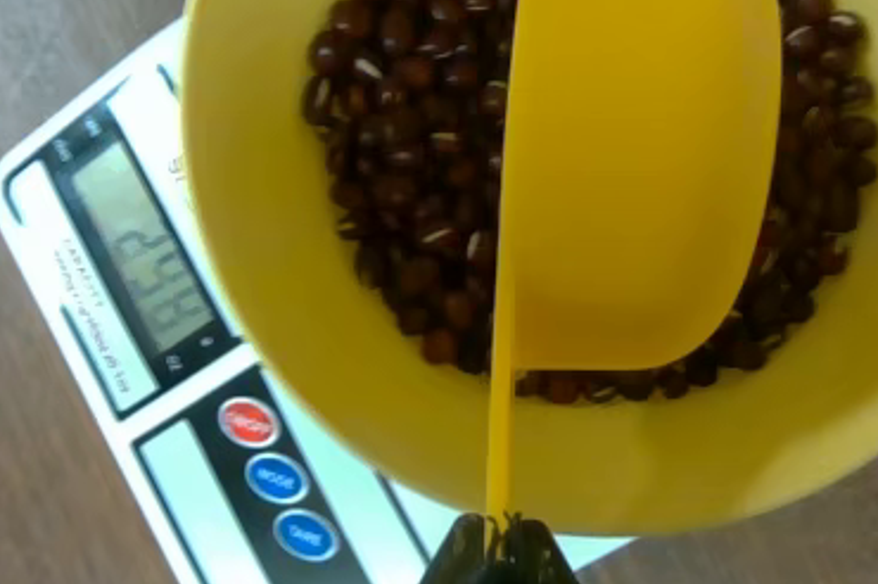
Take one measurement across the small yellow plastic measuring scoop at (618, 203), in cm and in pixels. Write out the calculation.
Physical span ≈ 3.4 cm
Edges: (505, 193), (760, 216)
Apparent span = √((760 − 505)² + (216 − 193)²) = 256 px
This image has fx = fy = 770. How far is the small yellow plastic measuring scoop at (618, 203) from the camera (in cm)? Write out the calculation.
Depth = focal length × physical span / apparent span = 770 × 3.4 / 256 = 10.2 cm
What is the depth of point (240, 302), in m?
0.11
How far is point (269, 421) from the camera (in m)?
0.17
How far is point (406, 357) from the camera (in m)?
0.13
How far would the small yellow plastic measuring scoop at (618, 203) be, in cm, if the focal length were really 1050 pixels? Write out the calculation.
Depth = focal length × physical span / apparent span = 1050 × 3.4 / 256 = 13.9 cm
